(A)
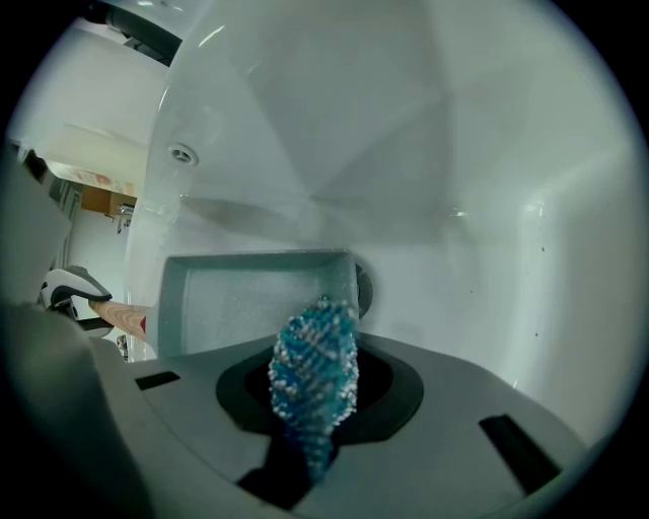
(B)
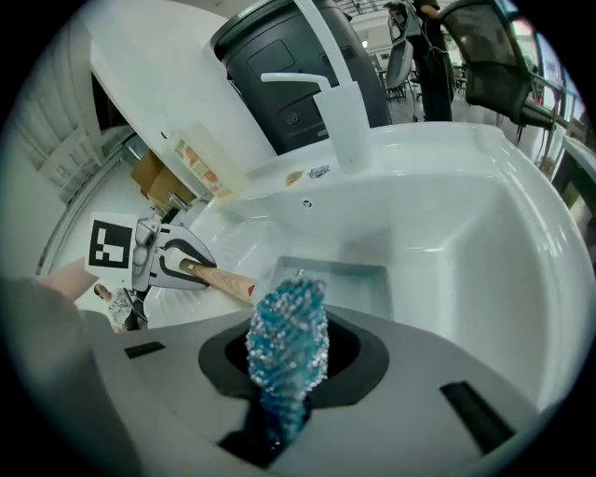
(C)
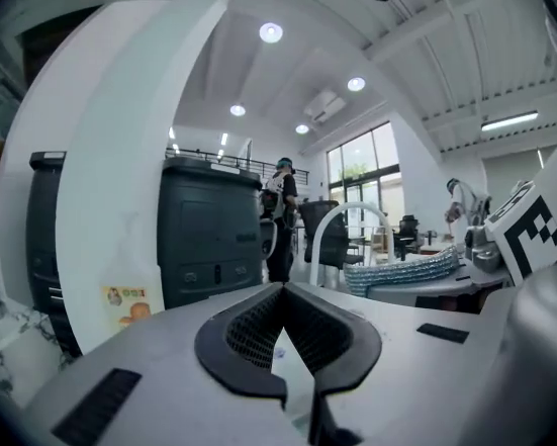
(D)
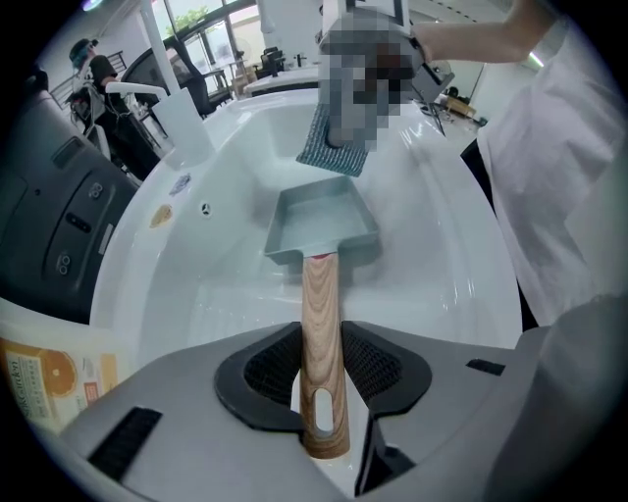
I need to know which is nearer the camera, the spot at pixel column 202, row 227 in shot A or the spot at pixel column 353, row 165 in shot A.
The spot at pixel column 353, row 165 in shot A
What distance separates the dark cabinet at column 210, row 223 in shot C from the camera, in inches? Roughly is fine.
About 24 inches
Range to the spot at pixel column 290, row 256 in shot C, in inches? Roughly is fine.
About 68 inches
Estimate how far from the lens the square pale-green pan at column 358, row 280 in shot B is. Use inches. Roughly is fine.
About 9 inches
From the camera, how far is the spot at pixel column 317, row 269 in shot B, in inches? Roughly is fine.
About 11 inches
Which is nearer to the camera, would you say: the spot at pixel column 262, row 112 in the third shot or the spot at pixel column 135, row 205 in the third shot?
The spot at pixel column 135, row 205 in the third shot
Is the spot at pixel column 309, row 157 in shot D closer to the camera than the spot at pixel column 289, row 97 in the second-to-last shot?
Yes
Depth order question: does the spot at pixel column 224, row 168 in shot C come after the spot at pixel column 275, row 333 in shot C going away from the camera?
Yes
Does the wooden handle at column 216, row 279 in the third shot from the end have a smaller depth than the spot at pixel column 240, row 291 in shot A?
No
